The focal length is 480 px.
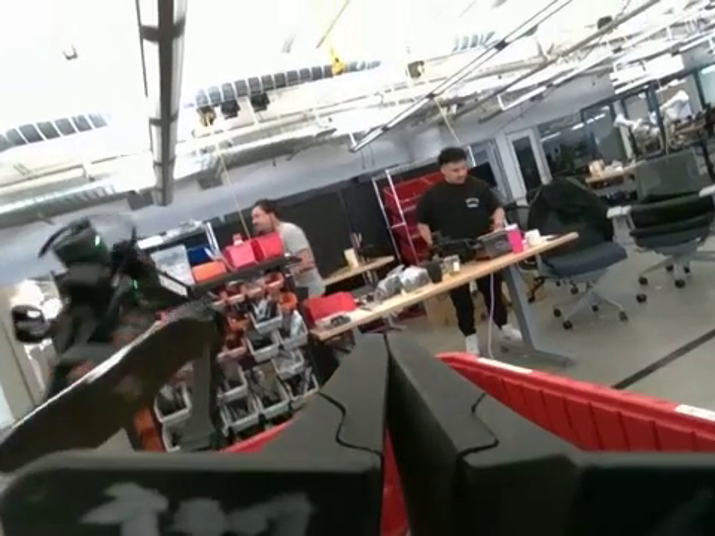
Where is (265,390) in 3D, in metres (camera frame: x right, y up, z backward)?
(-0.483, -0.645, -2.488)

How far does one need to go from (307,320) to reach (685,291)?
2.91m

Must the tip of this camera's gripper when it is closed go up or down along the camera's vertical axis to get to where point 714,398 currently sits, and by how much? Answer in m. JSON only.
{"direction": "down", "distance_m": 0.567}

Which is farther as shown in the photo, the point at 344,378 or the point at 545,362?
the point at 545,362

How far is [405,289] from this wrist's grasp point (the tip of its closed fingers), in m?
2.80

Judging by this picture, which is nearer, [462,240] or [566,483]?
[566,483]

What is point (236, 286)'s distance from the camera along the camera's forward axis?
2.44m

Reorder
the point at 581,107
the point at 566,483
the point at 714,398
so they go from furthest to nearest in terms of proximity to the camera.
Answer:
the point at 581,107 → the point at 714,398 → the point at 566,483

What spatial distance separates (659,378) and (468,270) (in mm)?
1127

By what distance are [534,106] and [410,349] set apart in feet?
19.55

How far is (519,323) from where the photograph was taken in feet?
10.93

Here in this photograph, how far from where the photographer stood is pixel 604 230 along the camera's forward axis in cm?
323.0

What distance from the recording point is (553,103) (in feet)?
17.75

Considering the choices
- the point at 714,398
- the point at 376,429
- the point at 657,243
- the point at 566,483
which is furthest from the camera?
the point at 657,243

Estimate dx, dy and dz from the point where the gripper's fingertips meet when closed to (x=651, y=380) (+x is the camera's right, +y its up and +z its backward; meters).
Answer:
(1.521, -0.566, -2.429)

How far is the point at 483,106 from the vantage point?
5.46 meters

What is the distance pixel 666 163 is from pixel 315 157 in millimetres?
3261

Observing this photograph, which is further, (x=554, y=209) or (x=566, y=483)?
(x=554, y=209)

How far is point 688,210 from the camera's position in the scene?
3656mm

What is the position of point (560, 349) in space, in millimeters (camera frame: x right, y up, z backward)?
(1392, -558, -3341)

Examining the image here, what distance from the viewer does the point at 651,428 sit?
0.41 meters

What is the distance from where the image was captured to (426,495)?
0.240 ft

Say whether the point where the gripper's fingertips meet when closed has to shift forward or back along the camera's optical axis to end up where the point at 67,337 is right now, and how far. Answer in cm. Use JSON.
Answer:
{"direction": "forward", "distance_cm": 51.4}

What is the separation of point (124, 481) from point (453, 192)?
3.35 m

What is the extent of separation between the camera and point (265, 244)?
2.50 meters

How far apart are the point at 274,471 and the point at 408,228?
512.7 cm

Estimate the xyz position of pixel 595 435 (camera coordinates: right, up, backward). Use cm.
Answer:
(22.7, -16.1, -46.6)
